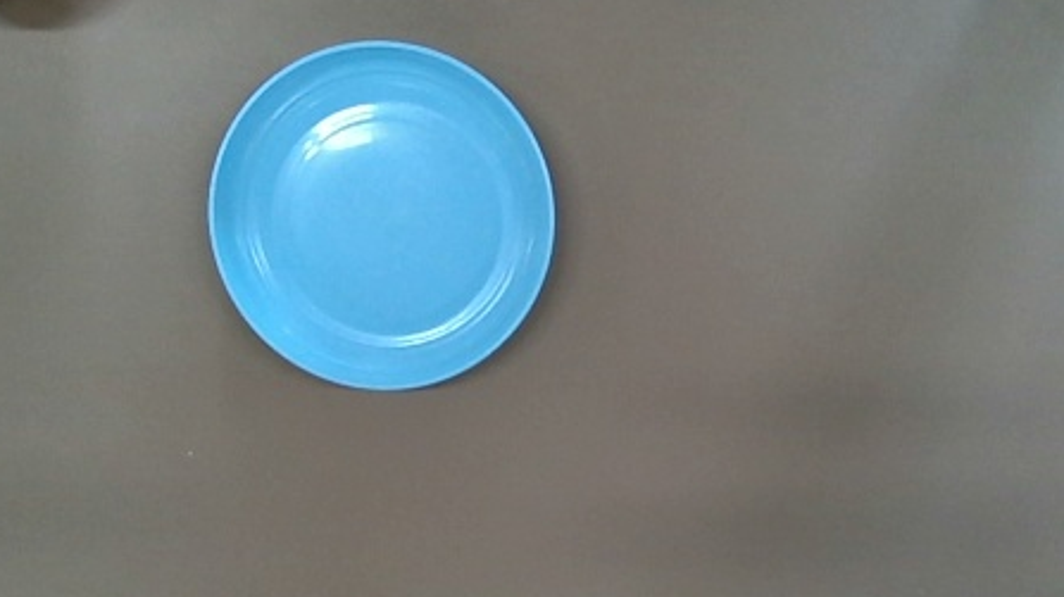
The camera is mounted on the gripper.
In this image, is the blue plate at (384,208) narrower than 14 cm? no
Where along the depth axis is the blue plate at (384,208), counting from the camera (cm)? 55.0
